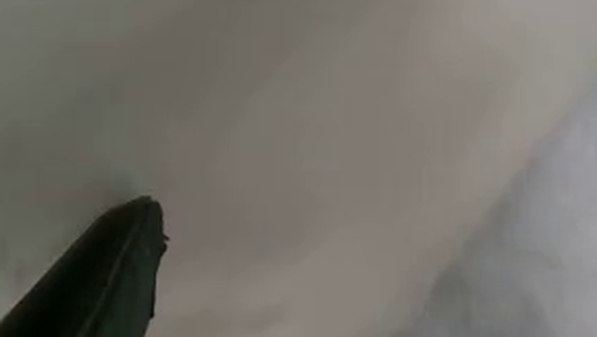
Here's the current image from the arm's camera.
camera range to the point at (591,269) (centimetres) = 65.0
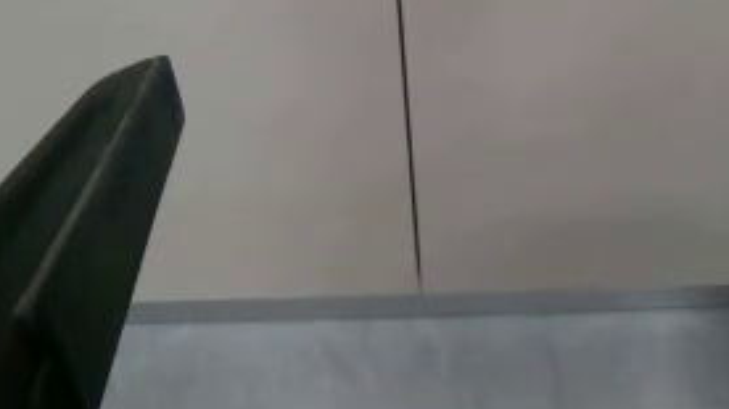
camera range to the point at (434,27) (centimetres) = 50.8
